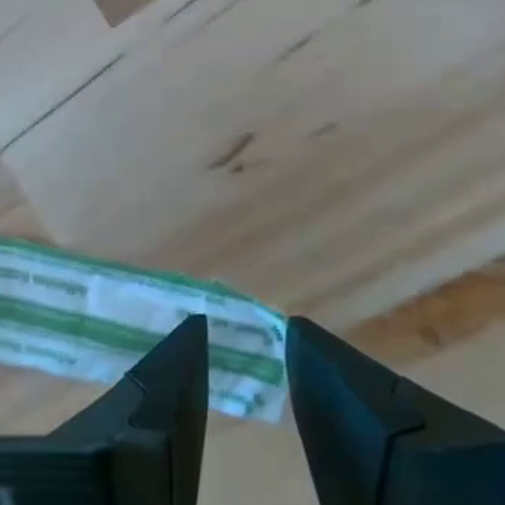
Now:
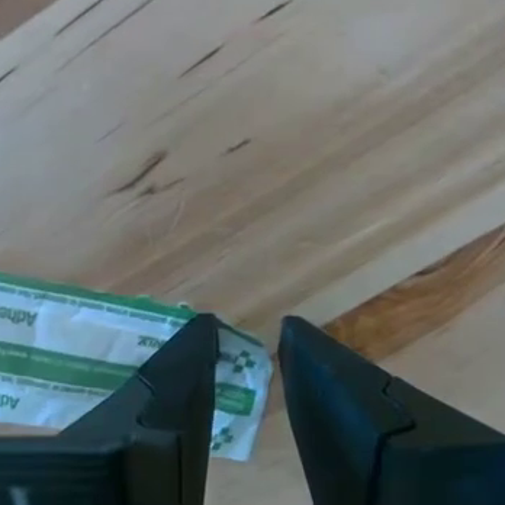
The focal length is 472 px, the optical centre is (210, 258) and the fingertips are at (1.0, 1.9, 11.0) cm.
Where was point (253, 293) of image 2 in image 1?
[328, 271]
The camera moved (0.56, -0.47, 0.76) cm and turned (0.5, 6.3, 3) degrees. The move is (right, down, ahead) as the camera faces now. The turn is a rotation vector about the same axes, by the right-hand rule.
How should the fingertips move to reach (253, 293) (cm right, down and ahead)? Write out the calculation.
In image 1: (328, 271)
Lens distortion: small
Without the rotation = (328, 271) rotated by (-0.5, -6.3, -3) degrees = (275, 270)
Shift in y = 270 − 293 = -23 px
Pixels from centre = 270 − 258 = 12 px
Depth = (focal length × move down − pixels from centre × move ahead) ÷ shift = (472 × (-0.47) − 12 × 0.76) ÷ (-23) = (-221.84 − 9.12) ÷ (-23) = -230.96 ÷ (-23) = 10.0 cm
Right of the camera = (x − centre x) × depth ÷ focal length = (253 − 210) × 10.0 ÷ 472 = 0.9 cm
Down from the camera = (y − centre y) × depth ÷ focal length = (293 − 258) × 10.0 ÷ 472 = 0.7 cm
From the fingertips = (right, down, depth) − fingertips = (0.9, 0.7, 10.0) − (1.0, 1.9, 11.0) = (-0.1, -1.2, -1.0) cm
Between the fingers? maybe
